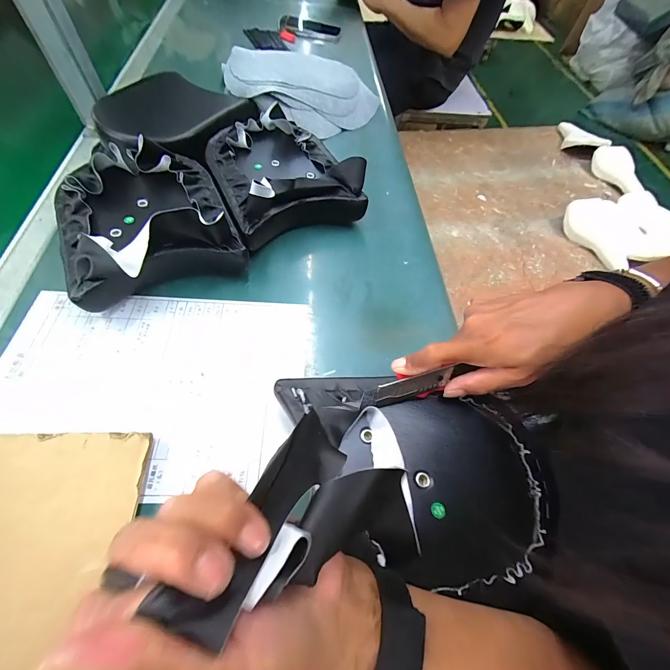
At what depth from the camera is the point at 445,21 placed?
0.84m

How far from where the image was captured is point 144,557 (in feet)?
0.36

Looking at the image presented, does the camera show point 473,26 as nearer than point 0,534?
No

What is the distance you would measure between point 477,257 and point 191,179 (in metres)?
0.64

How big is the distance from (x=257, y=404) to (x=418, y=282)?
25.5 centimetres

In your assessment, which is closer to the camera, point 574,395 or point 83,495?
point 574,395

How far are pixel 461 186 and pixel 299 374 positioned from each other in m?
0.87

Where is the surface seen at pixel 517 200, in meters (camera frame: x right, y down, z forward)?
(0.536, -0.395, 0.917)

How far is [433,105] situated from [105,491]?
4.564ft

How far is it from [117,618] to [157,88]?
66.0cm

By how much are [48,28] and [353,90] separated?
18.40 inches

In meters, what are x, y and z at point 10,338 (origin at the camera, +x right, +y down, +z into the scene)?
(-0.333, 0.004, 0.320)

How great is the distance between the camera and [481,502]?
245 millimetres

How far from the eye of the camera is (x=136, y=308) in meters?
0.35

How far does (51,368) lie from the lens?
309 millimetres

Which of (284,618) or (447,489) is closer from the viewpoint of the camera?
(284,618)

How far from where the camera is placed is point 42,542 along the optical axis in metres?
0.23

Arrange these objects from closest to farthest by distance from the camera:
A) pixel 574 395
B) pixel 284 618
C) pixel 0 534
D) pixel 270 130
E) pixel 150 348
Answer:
pixel 284 618
pixel 574 395
pixel 0 534
pixel 150 348
pixel 270 130

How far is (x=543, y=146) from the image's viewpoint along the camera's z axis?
1066mm

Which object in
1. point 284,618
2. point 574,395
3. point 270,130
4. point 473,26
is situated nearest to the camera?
point 284,618

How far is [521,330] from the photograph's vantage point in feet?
0.73

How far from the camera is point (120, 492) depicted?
0.24 m

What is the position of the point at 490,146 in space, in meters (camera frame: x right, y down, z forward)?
(0.522, -0.633, 1.047)
